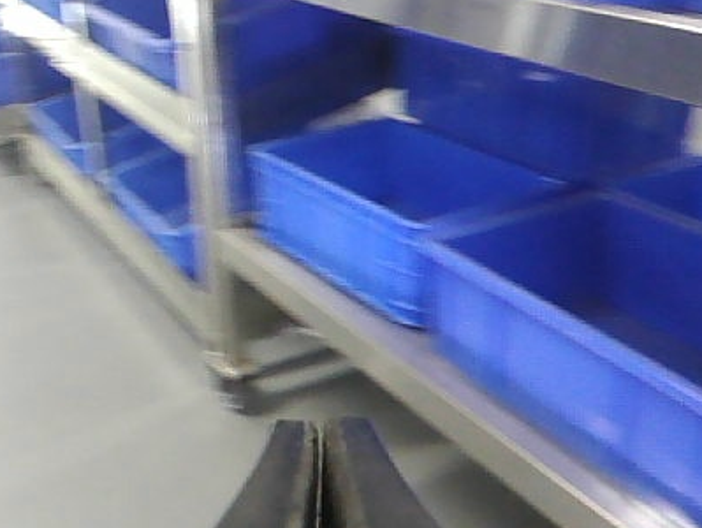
Seen from the camera, which is farther off, the point at <586, 312> or the point at <206, 187>?
The point at <206, 187>

The point at <521, 393> further away than the point at <27, 14>?
No

How far is the point at <556, 289> from me, looking through this camera? I need it in meters. Roughly is fine.
1.3 m

Please report the distance between the lens and the point at <108, 166>. I need it in meters. Roughly is fine.
2.2 m

Could you tell me how far apart the point at <81, 0> and the point at <586, 312> really are? I need it in meters. Roughly is fine.
1.4 m

I'm checking: the point at <81, 0> further than 3 m from the camera?
No

